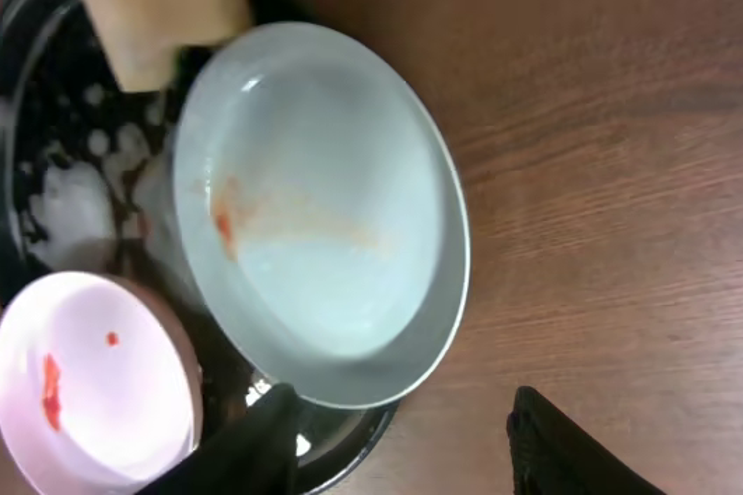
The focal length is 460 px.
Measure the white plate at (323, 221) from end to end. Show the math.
Actual span ≈ 19.3 cm
Edges: (249, 34), (394, 398)
Span in the image = sqrt((394 - 249)^2 + (398 - 34)^2) = 392 px
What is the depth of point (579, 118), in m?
0.198
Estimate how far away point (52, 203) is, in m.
0.337
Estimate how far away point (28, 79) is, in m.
0.314
